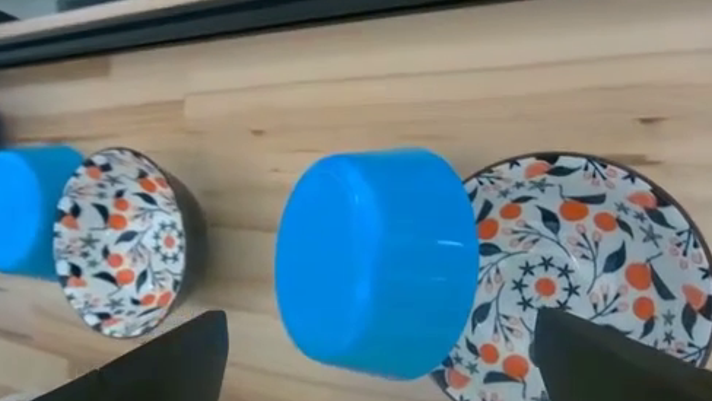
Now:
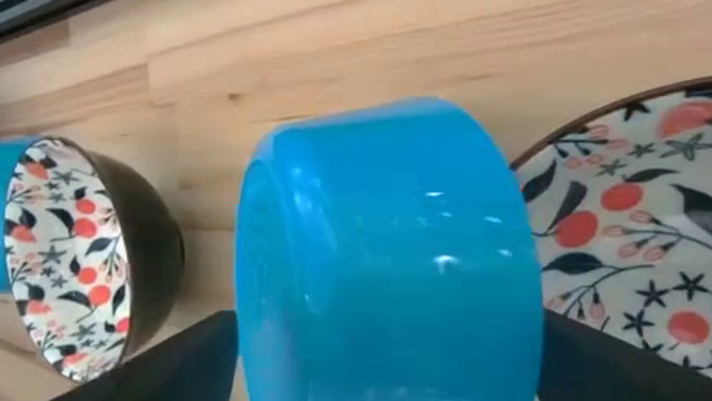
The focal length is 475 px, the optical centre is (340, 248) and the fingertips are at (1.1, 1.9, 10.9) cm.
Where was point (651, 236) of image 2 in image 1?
[526, 235]
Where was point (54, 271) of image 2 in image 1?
[89, 255]
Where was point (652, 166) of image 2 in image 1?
[525, 194]
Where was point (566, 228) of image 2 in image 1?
[482, 227]
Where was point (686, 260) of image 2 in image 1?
[544, 249]
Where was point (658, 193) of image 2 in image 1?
[529, 210]
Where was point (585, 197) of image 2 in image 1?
[492, 209]
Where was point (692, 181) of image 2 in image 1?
[544, 204]
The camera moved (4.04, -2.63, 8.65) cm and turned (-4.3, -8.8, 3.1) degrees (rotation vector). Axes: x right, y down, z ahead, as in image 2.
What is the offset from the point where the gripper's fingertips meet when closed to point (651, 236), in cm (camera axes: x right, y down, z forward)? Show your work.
Match in image 1: (526, 235)
Lens distortion: small
Without the rotation = (526, 235) rotated by (4.3, 8.8, -3.1) degrees = (616, 184)
Shift in y = 184 - 236 = -52 px
Pixels from centre = 184 - 248 = -64 px
Depth = (focal length * move down - pixels from centre * move ahead) / shift = (475 * (-2.63) - (-64) * 8.65) / (-52) = (-1249.25 - (-553.6)) / (-52) = -695.65 / (-52) = 13.4 cm
Right of the camera = (x - centre x) * depth / focal length = (651 - 340) * 13.4 / 475 = 8.8 cm
Down from the camera = (y - centre y) * depth / focal length = (236 - 248) * 13.4 / 475 = -0.3 cm
Offset = (right, down, depth) - fingertips = (8.8, -0.3, 13.4) - (1.1, 1.9, 10.9) = (7.7, -2.2, 2.5) cm
Is that point where the fingertips would close? no
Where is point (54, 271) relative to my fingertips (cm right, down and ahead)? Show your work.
Match in image 1: (89, 255)
Lens distortion: small
Without the rotation = (89, 255) rotated by (4.3, 8.8, -3.1) degrees = (176, 231)
Shift in x = 176 - 54 = 122 px
Pixels from centre = 176 - 340 = -164 px
Depth = (focal length * move right - pixels from centre * move ahead) / shift = (475 * 4.04 - (-164) * 8.65) / 122 = (1919 - (-1418.6)) / 122 = 3337.6 / 122 = 27.4 cm
Right of the camera = (x - centre x) * depth / focal length = (54 - 340) * 27.4 / 475 = -16.5 cm
Down from the camera = (y - centre y) * depth / focal length = (271 - 248) * 27.4 / 475 = 1.3 cm
Offset = (right, down, depth) - fingertips = (-16.5, 1.3, 27.4) - (1.1, 1.9, 10.9) = (-17.6, -0.6, 16.5) cm
Is that point where the fingertips would close? no
